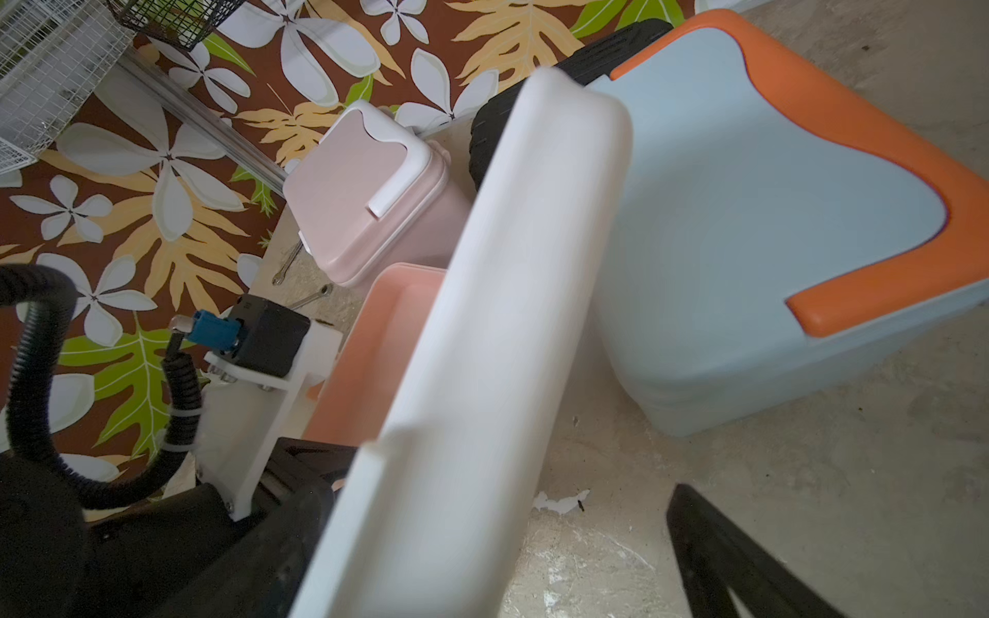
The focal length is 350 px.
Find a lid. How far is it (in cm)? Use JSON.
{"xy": [369, 159], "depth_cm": 35.7}
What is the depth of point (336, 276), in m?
0.33
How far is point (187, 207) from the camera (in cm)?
68.4
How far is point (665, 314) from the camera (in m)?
0.16
